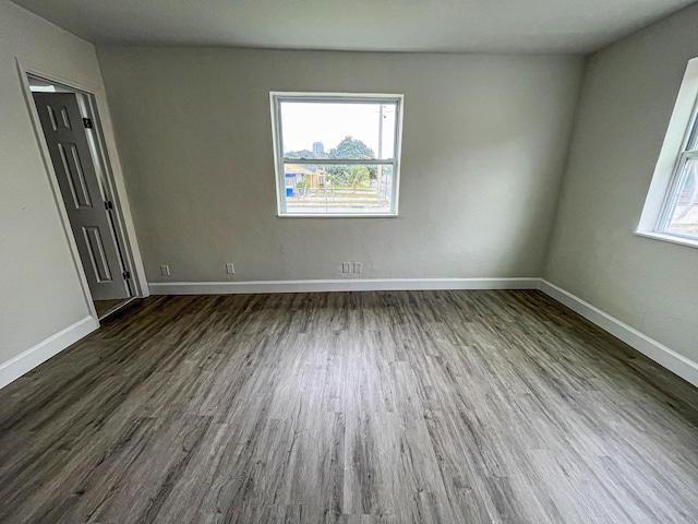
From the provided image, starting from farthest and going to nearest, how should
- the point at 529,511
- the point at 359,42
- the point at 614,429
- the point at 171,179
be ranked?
the point at 171,179 → the point at 359,42 → the point at 614,429 → the point at 529,511

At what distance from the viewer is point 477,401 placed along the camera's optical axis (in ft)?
6.12

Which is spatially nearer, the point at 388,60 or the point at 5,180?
the point at 5,180

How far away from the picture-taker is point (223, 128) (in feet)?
9.91

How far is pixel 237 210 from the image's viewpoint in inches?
128

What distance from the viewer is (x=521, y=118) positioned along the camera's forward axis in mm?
3102

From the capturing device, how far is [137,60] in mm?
2814

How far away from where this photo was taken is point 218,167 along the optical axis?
3.12 meters

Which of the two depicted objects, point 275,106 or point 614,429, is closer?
point 614,429

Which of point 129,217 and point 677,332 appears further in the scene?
point 129,217

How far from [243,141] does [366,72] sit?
1.50 metres

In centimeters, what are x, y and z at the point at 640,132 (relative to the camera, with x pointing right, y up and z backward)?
(249, 110, -239)

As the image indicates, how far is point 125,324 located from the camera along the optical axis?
9.15ft

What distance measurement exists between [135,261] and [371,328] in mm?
2826

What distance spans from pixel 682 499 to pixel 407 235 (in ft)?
8.84

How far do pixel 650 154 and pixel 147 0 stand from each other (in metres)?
4.06

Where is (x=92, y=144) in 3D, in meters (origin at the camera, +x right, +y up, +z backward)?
(-2.61, 1.19, -2.86)

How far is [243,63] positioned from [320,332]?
9.21ft

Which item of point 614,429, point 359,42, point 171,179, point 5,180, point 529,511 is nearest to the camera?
point 529,511

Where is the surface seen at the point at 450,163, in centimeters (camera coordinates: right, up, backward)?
(116, 113, -321)

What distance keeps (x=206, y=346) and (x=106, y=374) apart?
679mm

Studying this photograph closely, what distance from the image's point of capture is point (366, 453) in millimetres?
1502

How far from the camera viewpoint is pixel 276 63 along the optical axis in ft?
9.43
